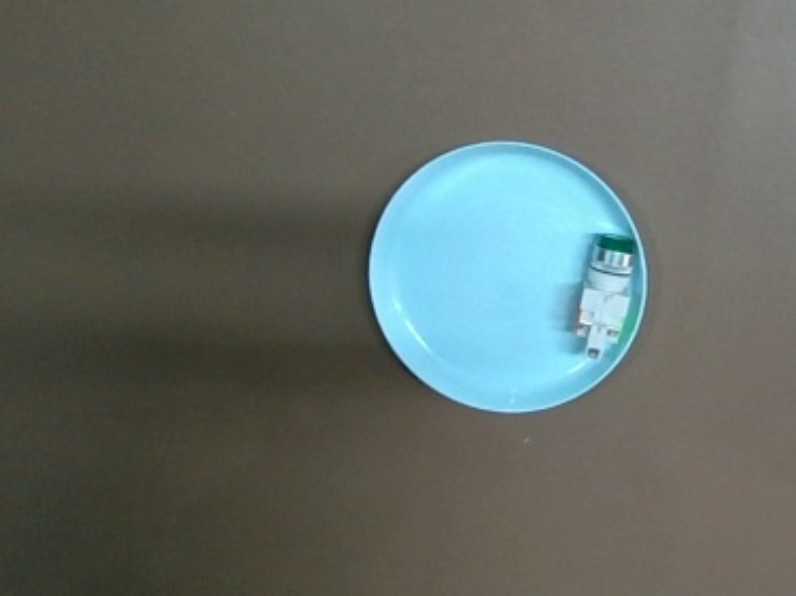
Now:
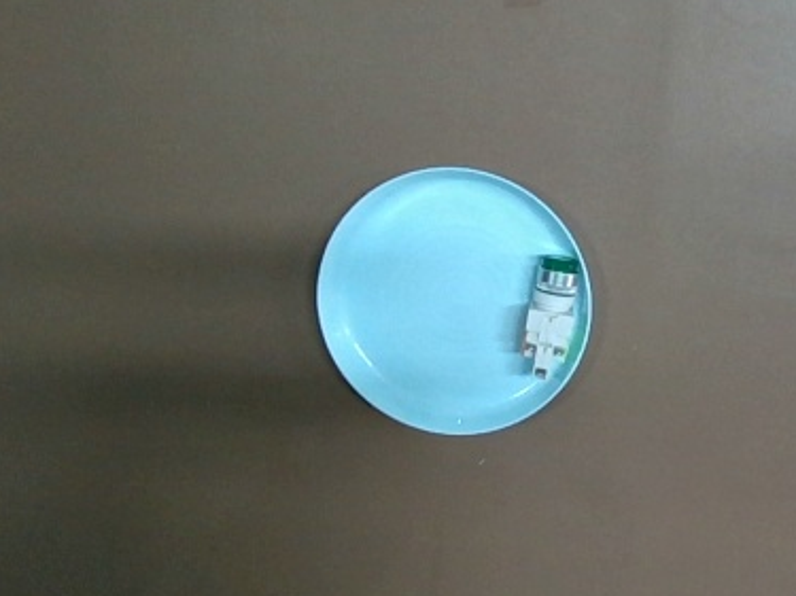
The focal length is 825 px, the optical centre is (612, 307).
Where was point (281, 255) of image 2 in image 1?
[333, 226]
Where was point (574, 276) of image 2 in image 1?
[630, 256]
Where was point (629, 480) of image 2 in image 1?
[675, 462]
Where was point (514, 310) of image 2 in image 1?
[568, 288]
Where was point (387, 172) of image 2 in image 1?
[444, 145]
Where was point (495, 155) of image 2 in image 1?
[554, 131]
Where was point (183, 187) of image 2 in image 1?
[237, 154]
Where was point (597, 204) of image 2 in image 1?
[655, 183]
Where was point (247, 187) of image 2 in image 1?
[301, 156]
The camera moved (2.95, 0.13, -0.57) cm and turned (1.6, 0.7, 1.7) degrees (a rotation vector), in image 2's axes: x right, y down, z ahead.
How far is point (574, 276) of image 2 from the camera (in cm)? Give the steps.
In image 1: (630, 256)
Lens distortion: small
Without the rotation = (630, 256) rotated by (-1.6, -0.7, -1.7) degrees = (619, 279)
Parallax in x = 619 − 574 = 45 px
Pixels from centre = 619 − 612 = 7 px
Depth = (focal length × move right − pixels from centre × move ahead) / parallax = (825 × 2.95 − 7 × (-0.57)) / 45 = (2433.75 − (-3.99)) / 45 = 2437.74 / 45 = 54.2 cm
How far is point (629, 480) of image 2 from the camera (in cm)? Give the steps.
In image 1: (675, 462)
Lens distortion: small
Without the rotation = (675, 462) rotated by (-1.6, -0.7, -1.7) degrees = (670, 484)
Parallax in x = 670 − 629 = 41 px
Pixels from centre = 670 − 612 = 58 px
Depth = (focal length × move right − pixels from centre × move ahead) / parallax = (825 × 2.95 − 58 × (-0.57)) / 41 = (2433.75 − (-33.06)) / 41 = 2466.81 / 41 = 60.2 cm
